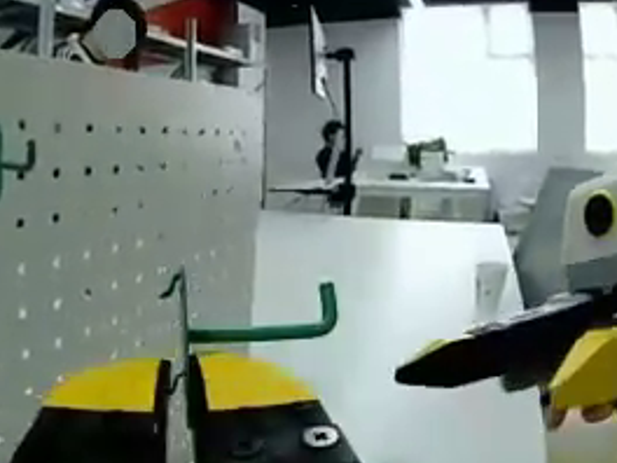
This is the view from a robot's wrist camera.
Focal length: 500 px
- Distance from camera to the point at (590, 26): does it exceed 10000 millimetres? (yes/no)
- no
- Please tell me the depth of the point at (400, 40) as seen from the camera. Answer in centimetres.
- about 543.5 centimetres
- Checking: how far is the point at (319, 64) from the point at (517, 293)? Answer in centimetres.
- about 140.9 centimetres
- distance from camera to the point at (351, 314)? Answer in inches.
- about 37.1 inches
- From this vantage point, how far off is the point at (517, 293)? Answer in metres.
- about 1.047 metres
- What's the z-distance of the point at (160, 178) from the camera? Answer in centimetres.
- about 34.1 centimetres
